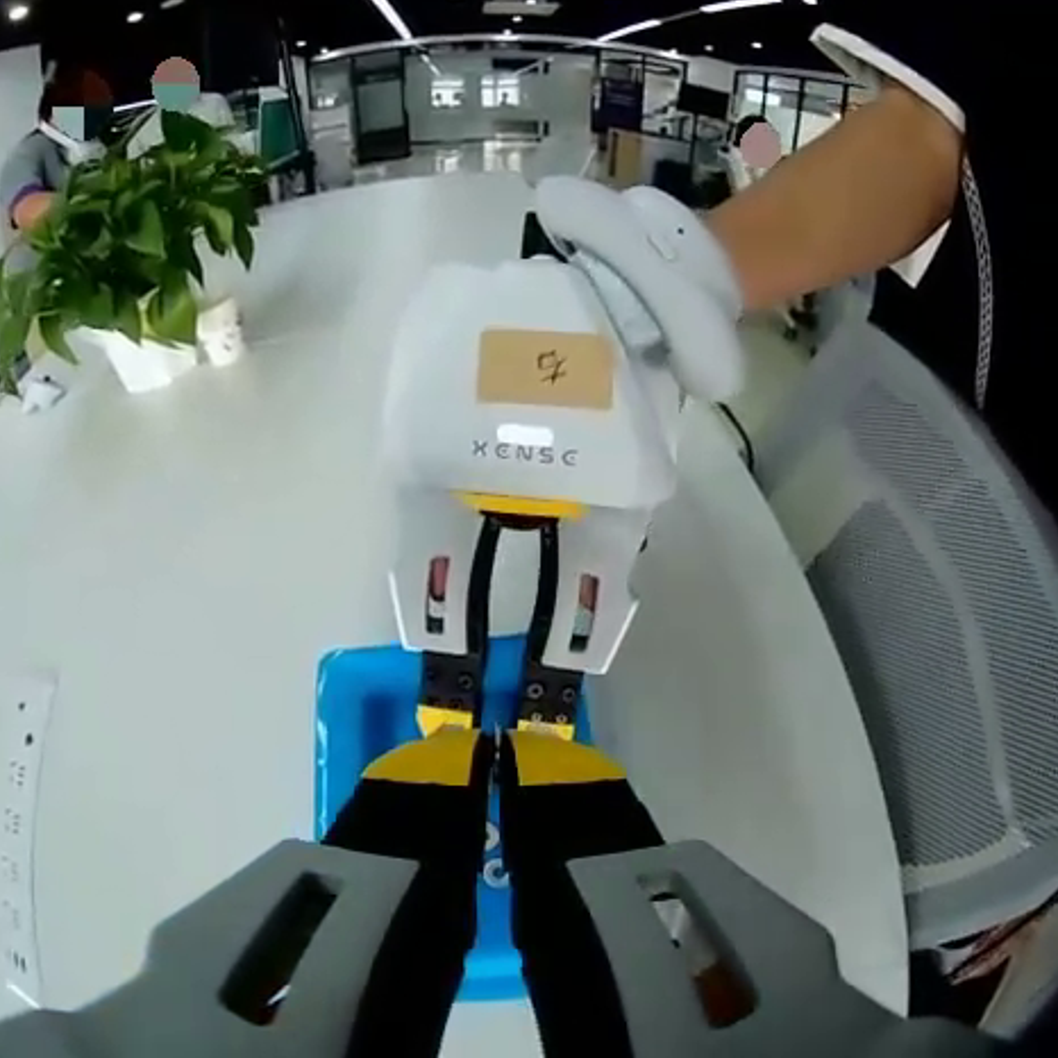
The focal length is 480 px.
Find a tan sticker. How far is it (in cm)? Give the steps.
Pixel: (530, 366)
Opposite edges: (480, 364), (611, 373)
Span in the image = √((611 - 480)² + (373 - 364)²) = 131 px
Actual span ≈ 2.5 cm
Depth = focal length · actual span / span in the image = 480 · 2.5 / 131 = 9.2 cm
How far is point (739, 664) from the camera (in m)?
0.26
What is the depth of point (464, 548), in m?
0.16
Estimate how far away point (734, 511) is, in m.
0.33
